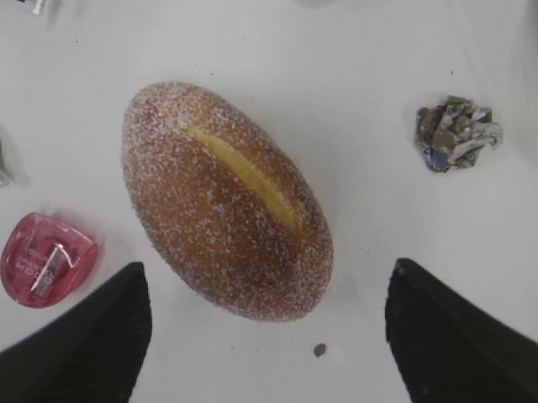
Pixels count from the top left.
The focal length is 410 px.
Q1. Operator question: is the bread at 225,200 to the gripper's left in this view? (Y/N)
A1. Y.

